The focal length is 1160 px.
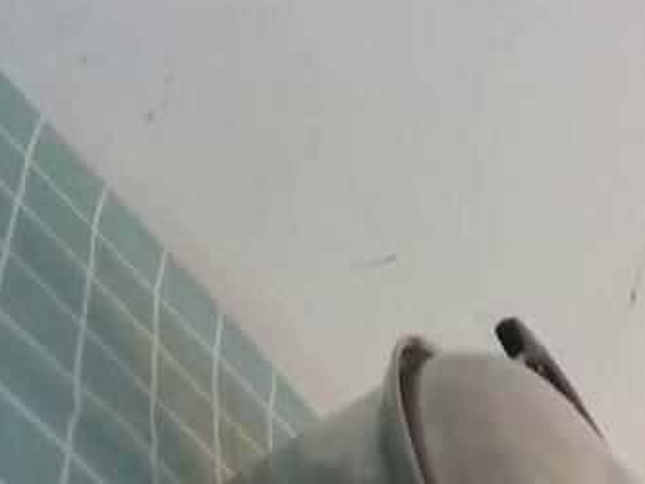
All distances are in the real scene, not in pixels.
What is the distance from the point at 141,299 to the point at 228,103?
0.384 ft

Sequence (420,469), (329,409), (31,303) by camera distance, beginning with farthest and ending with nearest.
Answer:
(329,409) → (31,303) → (420,469)

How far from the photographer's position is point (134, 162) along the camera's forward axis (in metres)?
0.646

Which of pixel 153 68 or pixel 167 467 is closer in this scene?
pixel 167 467

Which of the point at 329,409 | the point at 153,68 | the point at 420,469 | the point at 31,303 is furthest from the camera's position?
the point at 329,409

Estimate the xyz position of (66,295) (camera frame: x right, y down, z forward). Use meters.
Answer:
(-0.118, 0.025, 0.535)

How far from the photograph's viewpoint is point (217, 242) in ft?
2.222

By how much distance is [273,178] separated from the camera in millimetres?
657

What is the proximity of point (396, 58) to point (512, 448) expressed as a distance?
0.297 meters

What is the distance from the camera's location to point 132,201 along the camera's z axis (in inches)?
25.95

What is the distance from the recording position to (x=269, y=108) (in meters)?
0.634

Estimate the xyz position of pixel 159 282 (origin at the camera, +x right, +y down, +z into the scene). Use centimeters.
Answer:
(-9.0, 2.2, 64.1)

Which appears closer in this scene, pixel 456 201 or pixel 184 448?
pixel 184 448

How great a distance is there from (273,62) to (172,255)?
0.135 metres

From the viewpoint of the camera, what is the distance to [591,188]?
67.4cm

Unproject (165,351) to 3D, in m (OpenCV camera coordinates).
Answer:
(-0.080, 0.056, 0.595)

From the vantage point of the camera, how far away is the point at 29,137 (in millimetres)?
598

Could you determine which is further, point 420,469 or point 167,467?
point 167,467

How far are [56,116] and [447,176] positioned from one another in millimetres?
220

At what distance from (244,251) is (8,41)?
179 mm

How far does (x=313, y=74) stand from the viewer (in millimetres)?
625

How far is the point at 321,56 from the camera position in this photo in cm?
61.9

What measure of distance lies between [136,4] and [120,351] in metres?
0.181
